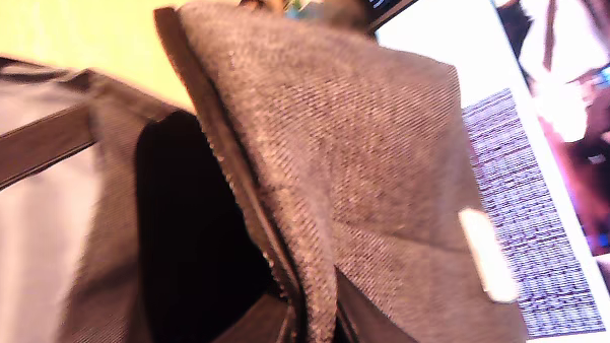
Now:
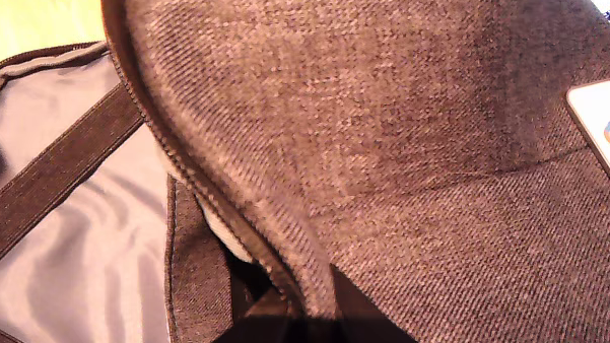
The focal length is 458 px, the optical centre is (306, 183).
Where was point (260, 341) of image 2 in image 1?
on the gripper
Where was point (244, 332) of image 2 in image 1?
on the gripper
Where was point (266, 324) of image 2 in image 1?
on the gripper
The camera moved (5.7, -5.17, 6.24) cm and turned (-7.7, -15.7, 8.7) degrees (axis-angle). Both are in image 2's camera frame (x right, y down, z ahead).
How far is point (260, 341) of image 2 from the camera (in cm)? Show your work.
Same point in image 1: it moves with the camera, so can't triangulate
Depth by eye ≈ 8.8 cm
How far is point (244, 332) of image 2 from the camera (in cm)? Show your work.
Same point in image 1: it moves with the camera, so can't triangulate
Depth by eye ≈ 9.1 cm
